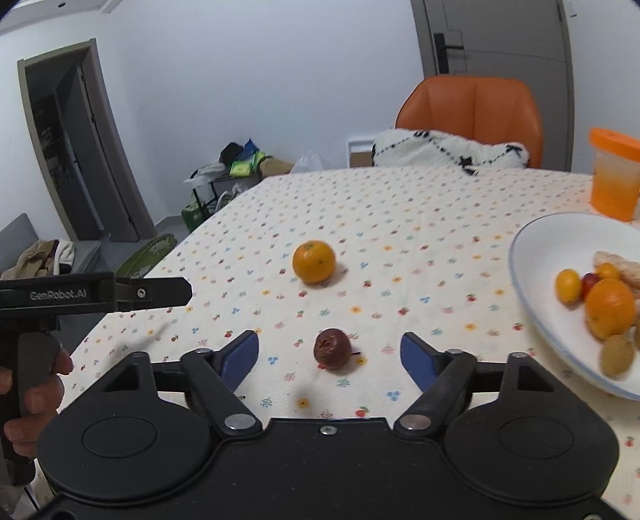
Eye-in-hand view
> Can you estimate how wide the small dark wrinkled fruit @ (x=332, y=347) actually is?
I'd estimate 24 millimetres.
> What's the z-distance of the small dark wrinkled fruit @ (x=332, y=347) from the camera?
Somewhere near 180 millimetres.
